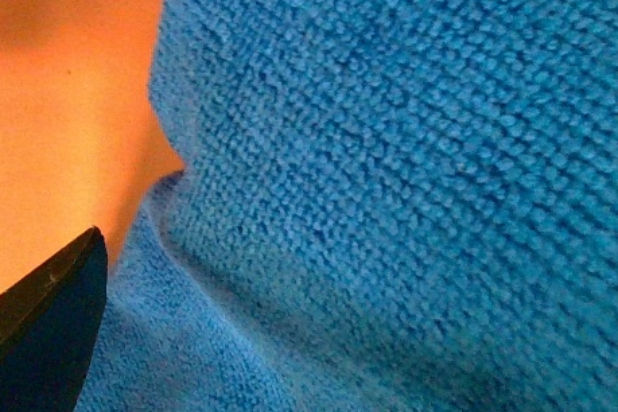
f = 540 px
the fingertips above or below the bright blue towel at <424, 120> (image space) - below
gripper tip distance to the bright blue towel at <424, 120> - 4.2 cm
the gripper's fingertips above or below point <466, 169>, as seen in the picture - below
